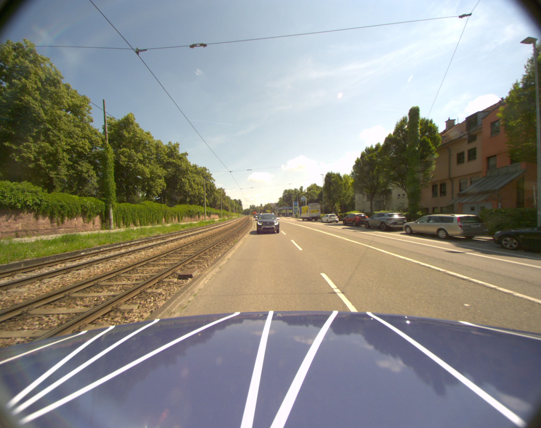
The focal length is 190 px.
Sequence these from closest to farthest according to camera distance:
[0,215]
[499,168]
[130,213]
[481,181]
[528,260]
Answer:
[528,260]
[0,215]
[499,168]
[481,181]
[130,213]

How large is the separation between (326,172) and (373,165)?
16551 millimetres

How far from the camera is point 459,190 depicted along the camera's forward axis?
1955 cm

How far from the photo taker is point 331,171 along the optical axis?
41544mm

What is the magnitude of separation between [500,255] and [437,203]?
18251 millimetres

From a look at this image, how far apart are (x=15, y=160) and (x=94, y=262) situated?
49.1 ft

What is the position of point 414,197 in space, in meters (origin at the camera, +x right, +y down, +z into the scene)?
(13.86, -1.81, 18.43)

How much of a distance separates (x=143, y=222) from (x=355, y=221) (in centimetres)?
2585

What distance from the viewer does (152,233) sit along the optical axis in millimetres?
14710

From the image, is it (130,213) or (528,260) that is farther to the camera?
(130,213)

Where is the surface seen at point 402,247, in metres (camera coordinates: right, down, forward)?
(6.04, 1.44, 8.75)

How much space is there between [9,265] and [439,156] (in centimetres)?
2845

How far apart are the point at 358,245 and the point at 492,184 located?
14.6 m

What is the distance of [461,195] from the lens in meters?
16.2

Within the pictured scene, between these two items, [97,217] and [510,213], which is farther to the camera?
[97,217]

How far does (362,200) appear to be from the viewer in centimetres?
3942

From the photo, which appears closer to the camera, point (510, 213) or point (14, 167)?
point (510, 213)

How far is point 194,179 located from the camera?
38407 mm

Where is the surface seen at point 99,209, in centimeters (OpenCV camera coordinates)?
(-1580, -59, 1744)

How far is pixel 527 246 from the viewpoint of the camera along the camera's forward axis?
7.46 metres

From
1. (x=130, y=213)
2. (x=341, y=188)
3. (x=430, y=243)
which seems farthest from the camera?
(x=341, y=188)

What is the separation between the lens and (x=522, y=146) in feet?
37.1

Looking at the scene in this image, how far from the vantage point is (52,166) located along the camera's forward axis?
1535cm
